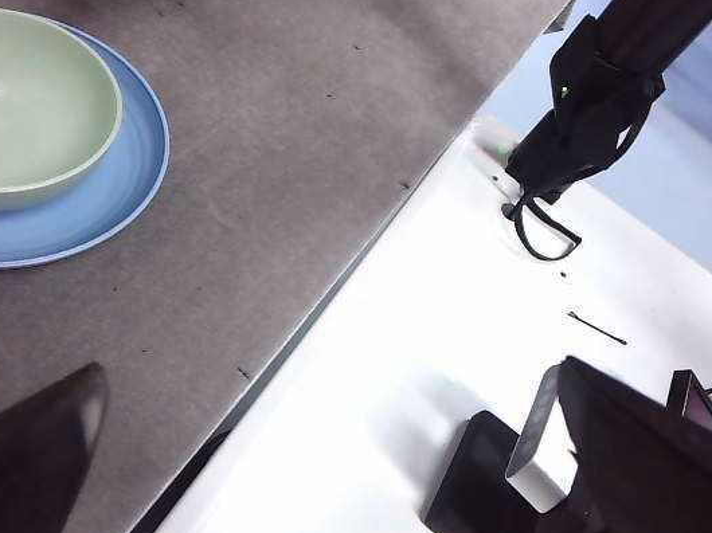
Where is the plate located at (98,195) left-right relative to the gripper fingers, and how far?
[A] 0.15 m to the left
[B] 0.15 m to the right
A
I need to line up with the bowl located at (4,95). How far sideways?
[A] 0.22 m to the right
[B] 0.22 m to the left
B
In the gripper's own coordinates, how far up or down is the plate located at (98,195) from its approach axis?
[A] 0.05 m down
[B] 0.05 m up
A
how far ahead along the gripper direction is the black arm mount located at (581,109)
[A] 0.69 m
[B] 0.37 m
B
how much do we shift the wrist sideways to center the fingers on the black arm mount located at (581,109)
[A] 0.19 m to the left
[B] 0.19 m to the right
B
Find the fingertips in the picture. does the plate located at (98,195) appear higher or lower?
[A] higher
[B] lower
A
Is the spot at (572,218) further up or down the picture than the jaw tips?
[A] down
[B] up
B
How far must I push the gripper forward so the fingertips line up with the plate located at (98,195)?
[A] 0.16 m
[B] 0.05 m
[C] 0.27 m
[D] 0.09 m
C
